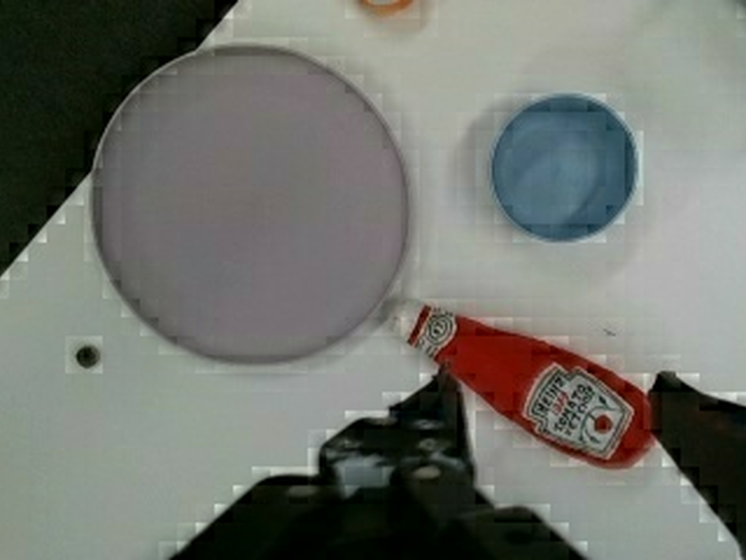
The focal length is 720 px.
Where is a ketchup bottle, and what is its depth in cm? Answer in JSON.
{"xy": [528, 386], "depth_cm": 54.0}
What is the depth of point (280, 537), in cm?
9.3
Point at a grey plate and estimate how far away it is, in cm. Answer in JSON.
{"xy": [248, 199], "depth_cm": 56.6}
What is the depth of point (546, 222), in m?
0.576
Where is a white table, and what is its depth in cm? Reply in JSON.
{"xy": [733, 269], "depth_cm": 59.4}
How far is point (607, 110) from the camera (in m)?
0.567
